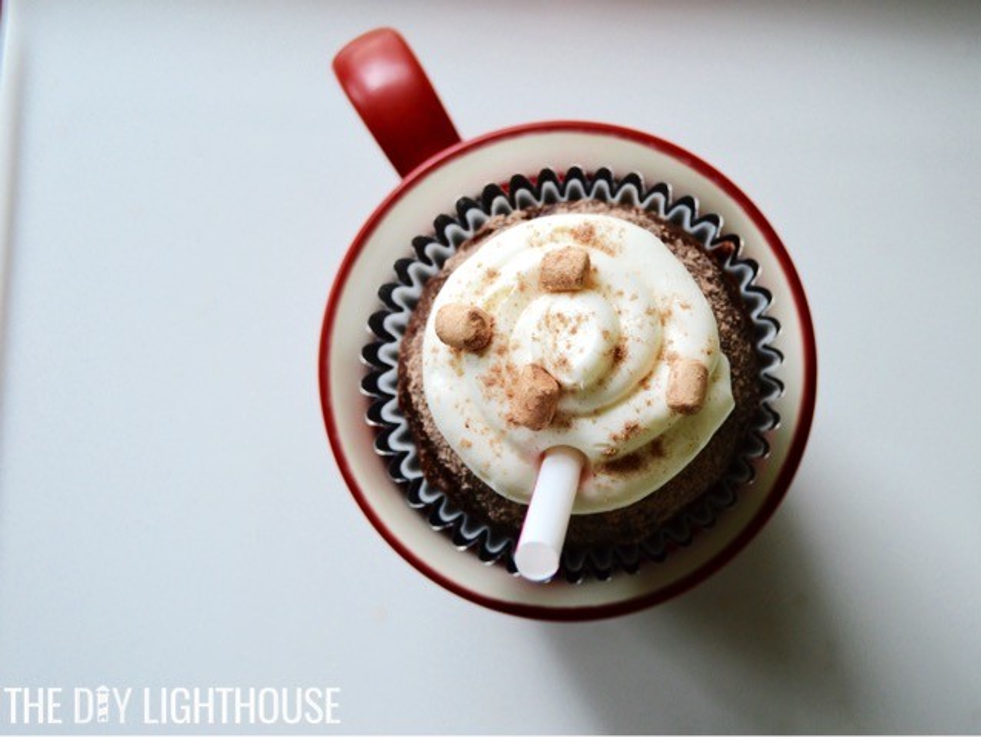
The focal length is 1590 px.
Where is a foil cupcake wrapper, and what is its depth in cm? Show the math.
Pixel: (435, 260)
Endpoints: (371, 399), (777, 325)
Size in the image = sqrt((777 - 371)**2 + (399 - 325)**2) = 413 px
Actual size ~ 7.6 cm
Depth = focal length * actual size / size in the image = 1590 * 7.6 / 413 = 29.3 cm
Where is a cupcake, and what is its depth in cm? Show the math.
Pixel: (574, 368)
Endpoints: (371, 371), (771, 365)
Size in the image = sqrt((771 - 371)**2 + (371 - 365)**2) = 400 px
Actual size ~ 6.8 cm
Depth = focal length * actual size / size in the image = 1590 * 6.8 / 400 = 27.0 cm
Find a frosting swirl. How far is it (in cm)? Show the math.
Pixel: (580, 356)
Endpoints: (429, 322), (731, 399)
Size in the image = sqrt((731 - 429)**2 + (399 - 322)**2) = 312 px
Actual size ~ 5.2 cm
Depth = focal length * actual size / size in the image = 1590 * 5.2 / 312 = 26.5 cm
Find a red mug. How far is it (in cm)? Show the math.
Pixel: (438, 191)
Endpoints: (355, 39), (692, 583)
Size in the image = sqrt((692 - 355)**2 + (583 - 39)**2) = 640 px
Actual size ~ 11.6 cm
Depth = focal length * actual size / size in the image = 1590 * 11.6 / 640 = 28.8 cm
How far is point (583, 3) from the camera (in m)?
0.346
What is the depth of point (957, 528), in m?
0.332
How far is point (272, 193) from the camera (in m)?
0.342
